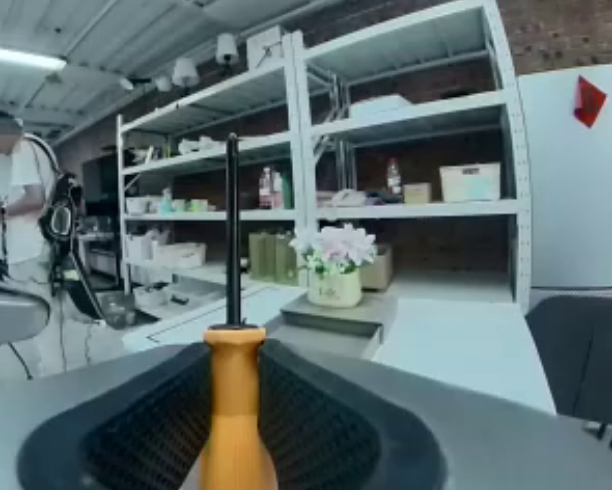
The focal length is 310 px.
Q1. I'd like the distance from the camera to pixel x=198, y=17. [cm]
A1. Around 234.2 centimeters.

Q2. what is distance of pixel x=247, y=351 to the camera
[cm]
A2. Depth: 11.2 centimeters.

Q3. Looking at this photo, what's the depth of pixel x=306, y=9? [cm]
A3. Close to 191.6 centimeters.

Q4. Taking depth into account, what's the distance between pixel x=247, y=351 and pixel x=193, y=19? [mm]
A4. ~3272 millimeters

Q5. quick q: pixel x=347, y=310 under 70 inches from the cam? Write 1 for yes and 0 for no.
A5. 1

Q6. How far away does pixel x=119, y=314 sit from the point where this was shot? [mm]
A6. Depth: 2483 millimeters.

